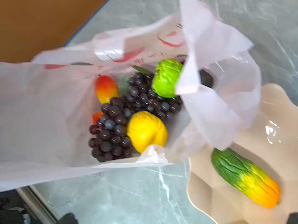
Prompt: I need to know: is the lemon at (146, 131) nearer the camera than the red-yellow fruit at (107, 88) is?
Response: yep

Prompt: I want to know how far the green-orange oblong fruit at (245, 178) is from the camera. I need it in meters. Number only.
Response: 0.309

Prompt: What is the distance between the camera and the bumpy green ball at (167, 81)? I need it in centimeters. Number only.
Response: 37.2

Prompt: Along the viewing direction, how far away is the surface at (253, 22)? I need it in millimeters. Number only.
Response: 475

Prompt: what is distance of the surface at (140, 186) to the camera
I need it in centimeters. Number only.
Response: 41.3

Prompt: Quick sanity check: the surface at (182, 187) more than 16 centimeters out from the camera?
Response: yep

